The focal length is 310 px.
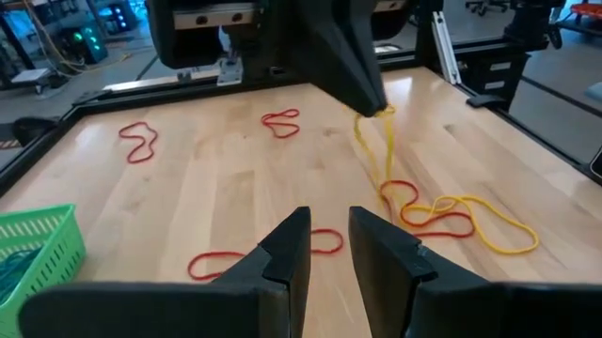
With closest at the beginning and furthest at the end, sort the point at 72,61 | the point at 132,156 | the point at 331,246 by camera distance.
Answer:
the point at 331,246 → the point at 132,156 → the point at 72,61

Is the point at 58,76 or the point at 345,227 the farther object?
the point at 58,76

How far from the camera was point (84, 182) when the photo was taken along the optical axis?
1.390 feet

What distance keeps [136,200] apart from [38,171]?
0.214 metres

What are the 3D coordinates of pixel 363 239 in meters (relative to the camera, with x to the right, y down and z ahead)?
(0.018, 0.020, 0.091)

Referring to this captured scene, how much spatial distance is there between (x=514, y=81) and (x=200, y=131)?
2.262ft

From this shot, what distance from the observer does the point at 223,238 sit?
31.6cm

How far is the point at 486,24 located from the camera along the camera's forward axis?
3327 mm

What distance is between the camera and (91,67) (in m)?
3.866

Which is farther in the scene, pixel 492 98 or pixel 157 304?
pixel 492 98

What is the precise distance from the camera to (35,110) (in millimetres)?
2879

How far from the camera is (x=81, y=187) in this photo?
41.4 centimetres

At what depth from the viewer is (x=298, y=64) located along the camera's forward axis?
189mm

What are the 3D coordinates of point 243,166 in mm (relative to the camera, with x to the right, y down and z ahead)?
(-82, -7, 416)

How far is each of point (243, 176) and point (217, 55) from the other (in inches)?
8.96

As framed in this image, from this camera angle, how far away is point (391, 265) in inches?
2.78

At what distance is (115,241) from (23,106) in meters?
3.761
